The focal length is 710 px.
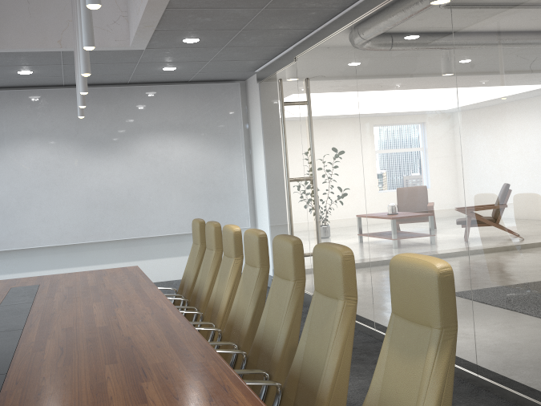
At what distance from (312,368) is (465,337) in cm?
261

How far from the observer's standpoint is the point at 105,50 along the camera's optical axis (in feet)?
29.0

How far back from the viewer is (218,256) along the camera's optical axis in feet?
21.3

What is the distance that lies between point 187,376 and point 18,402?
712 millimetres

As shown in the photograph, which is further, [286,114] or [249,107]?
[249,107]

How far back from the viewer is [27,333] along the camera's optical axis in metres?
4.57

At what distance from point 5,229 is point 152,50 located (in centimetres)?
405

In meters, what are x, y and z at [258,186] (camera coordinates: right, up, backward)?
(-0.20, 0.28, -11.97)

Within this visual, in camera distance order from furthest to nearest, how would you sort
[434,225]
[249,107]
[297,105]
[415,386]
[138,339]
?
[249,107], [297,105], [434,225], [138,339], [415,386]

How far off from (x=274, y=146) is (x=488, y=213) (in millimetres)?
5731

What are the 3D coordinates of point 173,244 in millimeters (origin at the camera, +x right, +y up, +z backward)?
(-1624, -690, -11996)

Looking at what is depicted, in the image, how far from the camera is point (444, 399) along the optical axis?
8.54 ft

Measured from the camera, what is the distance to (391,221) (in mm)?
6948

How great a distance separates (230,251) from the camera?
19.0 feet

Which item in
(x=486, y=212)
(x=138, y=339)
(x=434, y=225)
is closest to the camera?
(x=138, y=339)

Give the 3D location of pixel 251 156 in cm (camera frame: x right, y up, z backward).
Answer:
(-33, 81, -1228)

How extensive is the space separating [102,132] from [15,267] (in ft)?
8.25

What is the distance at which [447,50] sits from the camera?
223 inches

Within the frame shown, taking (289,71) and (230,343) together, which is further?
(289,71)

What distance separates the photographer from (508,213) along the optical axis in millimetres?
5044

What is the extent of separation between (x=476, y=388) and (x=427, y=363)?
3.21m

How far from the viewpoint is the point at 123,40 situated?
8.60 m
